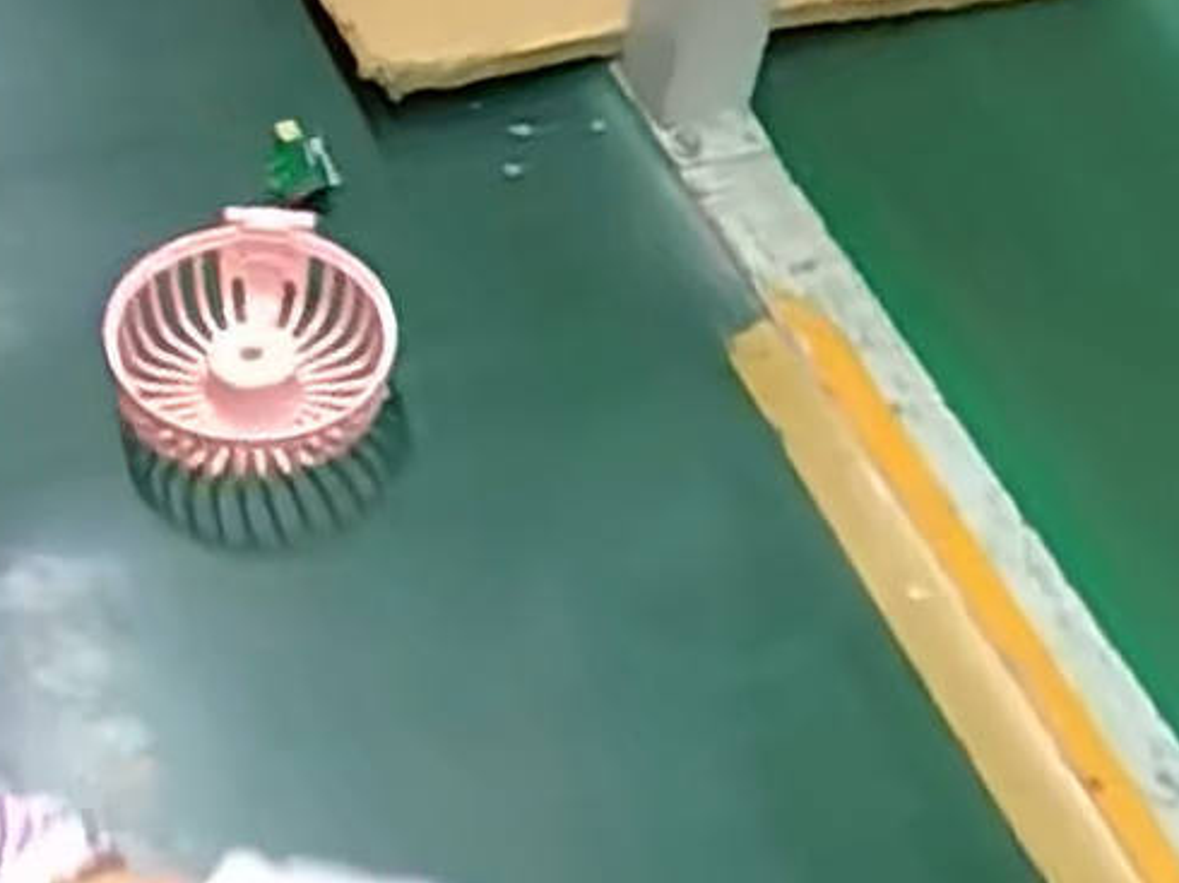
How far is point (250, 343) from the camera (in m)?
0.593
